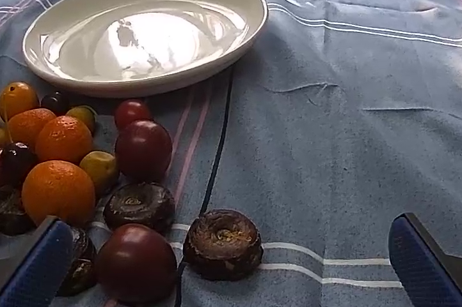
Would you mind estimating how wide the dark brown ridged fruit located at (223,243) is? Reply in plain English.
It measures about 1.9cm.
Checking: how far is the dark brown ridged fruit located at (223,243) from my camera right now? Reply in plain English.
Close to 9.1cm.
